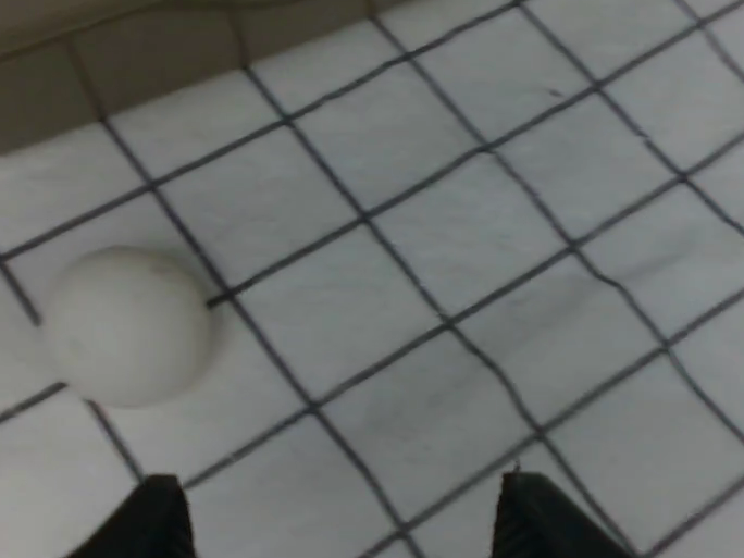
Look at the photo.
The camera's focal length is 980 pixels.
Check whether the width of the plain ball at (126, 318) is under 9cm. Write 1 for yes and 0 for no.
1
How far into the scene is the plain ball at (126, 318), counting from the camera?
approximately 0.241m
